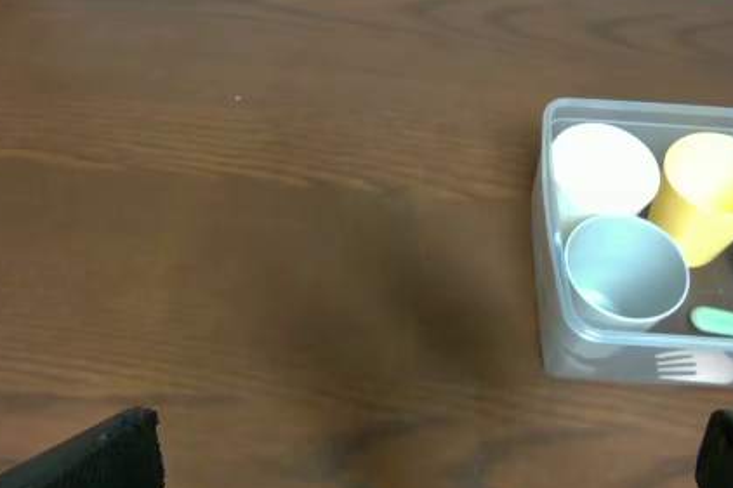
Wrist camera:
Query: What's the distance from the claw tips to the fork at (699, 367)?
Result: 31.3 cm
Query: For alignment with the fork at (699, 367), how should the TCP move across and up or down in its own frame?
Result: right 17.3 cm and down 15.4 cm
